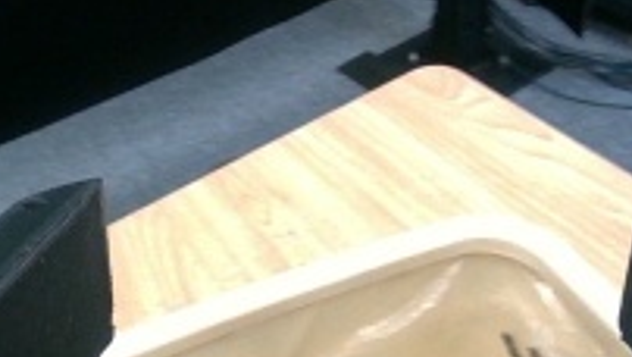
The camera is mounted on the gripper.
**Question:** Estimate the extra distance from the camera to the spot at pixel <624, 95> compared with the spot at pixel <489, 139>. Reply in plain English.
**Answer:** About 97.3 cm further away.

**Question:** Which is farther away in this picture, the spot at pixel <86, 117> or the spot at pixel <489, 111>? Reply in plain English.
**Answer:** The spot at pixel <86, 117>, it's more distant.

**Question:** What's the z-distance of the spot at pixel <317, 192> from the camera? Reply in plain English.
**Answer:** The camera is 43.6 cm from the spot at pixel <317, 192>.

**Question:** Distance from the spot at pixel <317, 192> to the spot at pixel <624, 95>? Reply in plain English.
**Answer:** About 120.1 cm.

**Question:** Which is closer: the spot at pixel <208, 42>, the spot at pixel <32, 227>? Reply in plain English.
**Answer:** The closer one is the spot at pixel <32, 227>.

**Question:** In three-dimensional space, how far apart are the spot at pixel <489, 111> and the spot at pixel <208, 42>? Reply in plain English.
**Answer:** Around 92.3 cm.

